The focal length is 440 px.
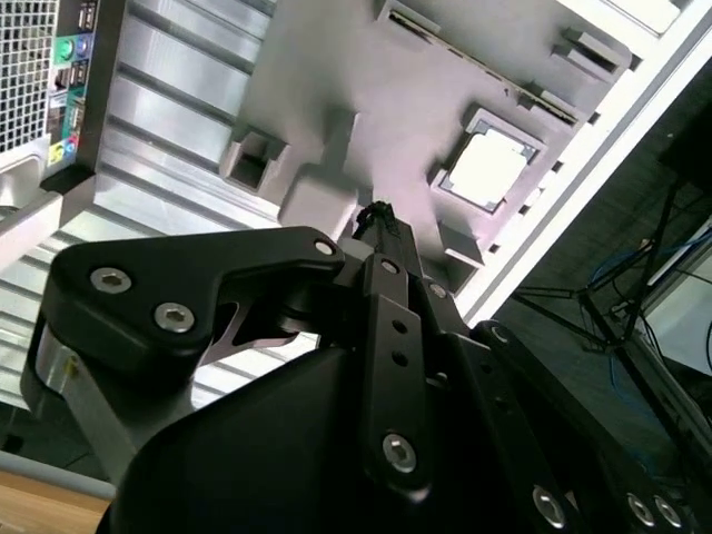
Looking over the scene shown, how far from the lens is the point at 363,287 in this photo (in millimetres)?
113

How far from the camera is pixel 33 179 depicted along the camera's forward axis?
0.28 meters

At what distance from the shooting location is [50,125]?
0.27 metres

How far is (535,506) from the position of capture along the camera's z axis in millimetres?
65

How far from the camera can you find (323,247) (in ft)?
0.39

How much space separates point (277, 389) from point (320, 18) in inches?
10.62

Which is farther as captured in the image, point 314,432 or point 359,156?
point 359,156

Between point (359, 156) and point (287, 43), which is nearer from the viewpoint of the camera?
point (287, 43)

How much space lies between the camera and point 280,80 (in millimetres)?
298

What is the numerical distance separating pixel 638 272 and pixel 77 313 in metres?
1.49

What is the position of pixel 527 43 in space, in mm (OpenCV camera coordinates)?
(111, -141, 280)

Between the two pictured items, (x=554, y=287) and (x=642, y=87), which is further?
(x=554, y=287)

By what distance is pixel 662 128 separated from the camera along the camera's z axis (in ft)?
3.66

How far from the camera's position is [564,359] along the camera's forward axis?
1532 mm

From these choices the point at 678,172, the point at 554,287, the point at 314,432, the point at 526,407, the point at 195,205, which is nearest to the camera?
the point at 314,432

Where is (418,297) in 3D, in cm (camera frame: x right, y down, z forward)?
(1.8, 1.0, 12.6)

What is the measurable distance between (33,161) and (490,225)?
31.9 cm

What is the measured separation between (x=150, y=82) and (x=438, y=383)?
308 millimetres

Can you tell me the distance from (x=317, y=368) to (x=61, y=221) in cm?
30.4

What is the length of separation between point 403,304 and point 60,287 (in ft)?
0.23

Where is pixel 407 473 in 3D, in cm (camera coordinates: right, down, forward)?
(0.8, 3.0, 6.4)

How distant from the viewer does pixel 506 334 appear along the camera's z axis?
12.3cm

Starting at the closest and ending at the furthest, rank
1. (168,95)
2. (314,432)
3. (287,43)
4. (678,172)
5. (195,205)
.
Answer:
1. (314,432)
2. (287,43)
3. (168,95)
4. (195,205)
5. (678,172)
